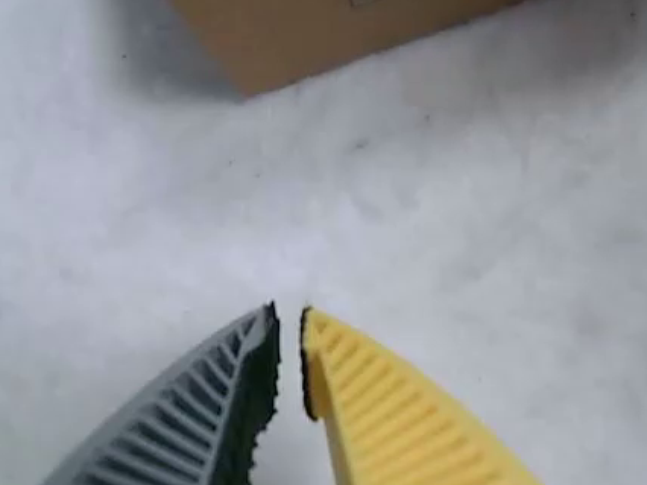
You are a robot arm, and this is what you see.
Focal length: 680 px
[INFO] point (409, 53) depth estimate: 0.189 m
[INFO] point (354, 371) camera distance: 0.115 m
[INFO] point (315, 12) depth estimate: 0.163 m
